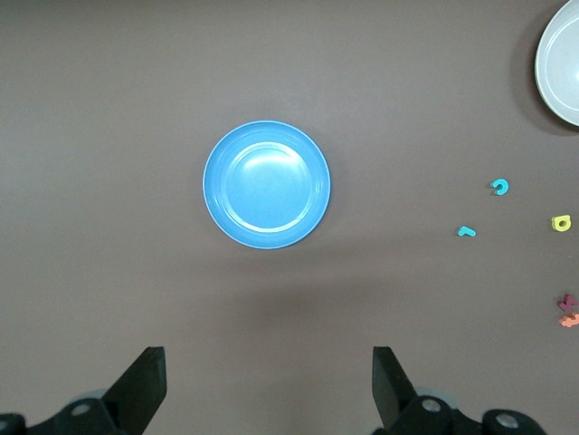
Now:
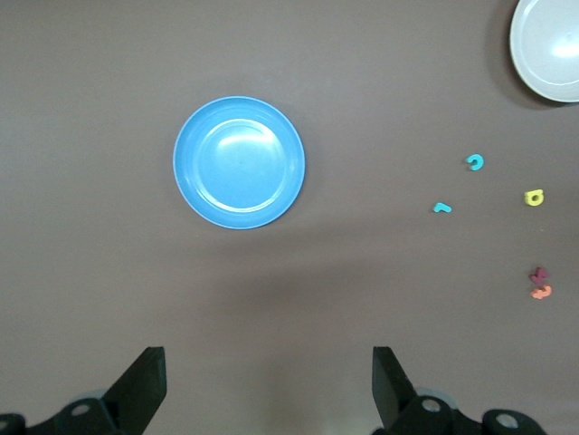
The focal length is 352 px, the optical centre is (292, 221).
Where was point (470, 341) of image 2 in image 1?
[496, 368]
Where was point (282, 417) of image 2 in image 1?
out of view
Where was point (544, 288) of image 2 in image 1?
[573, 316]
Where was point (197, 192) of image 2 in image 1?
[225, 212]
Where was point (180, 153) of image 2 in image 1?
[209, 174]
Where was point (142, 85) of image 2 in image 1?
[176, 109]
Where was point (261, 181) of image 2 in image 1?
[287, 202]
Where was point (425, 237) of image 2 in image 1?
[449, 261]
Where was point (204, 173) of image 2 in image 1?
[231, 193]
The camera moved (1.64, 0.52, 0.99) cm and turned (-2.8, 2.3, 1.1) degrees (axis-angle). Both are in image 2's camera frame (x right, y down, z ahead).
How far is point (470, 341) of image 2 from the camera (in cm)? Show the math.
Match in image 1: (496, 368)
Lens distortion: small
With the camera's turn undone = (496, 368) rotated by (2.8, -2.3, -1.1) degrees = (477, 342)
Disparity in x = 477 - 470 = 7 px, too small to triangulate
Depth by eye ≈ 60.9 cm
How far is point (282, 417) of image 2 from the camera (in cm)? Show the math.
Match in image 1: out of view, so can't triangulate
Depth by eye ≈ 63.3 cm
